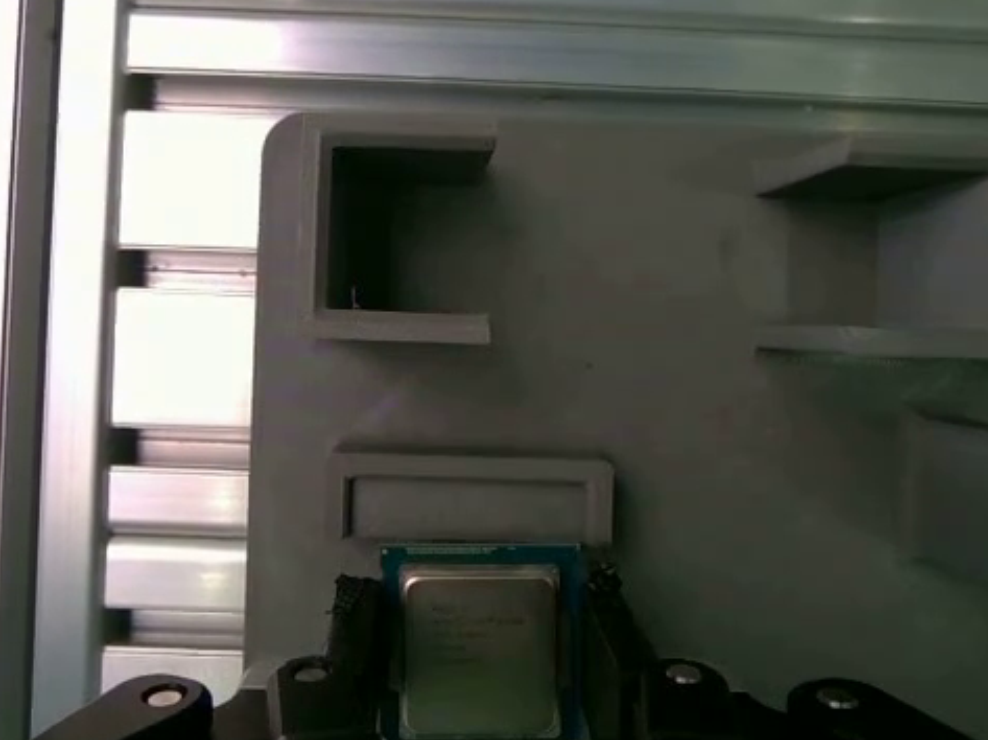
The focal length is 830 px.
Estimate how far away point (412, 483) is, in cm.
16.9
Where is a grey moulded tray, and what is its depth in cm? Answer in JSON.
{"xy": [907, 258], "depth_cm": 16.8}
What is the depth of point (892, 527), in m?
0.18
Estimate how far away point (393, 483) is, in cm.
16.9
